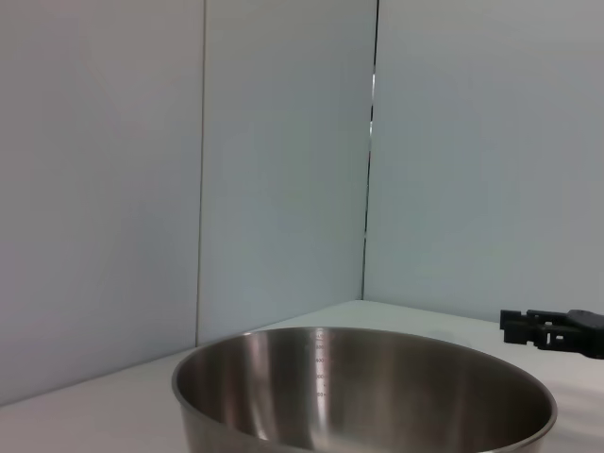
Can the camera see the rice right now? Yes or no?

no

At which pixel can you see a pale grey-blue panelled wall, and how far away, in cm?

(283, 161), 79.5 cm

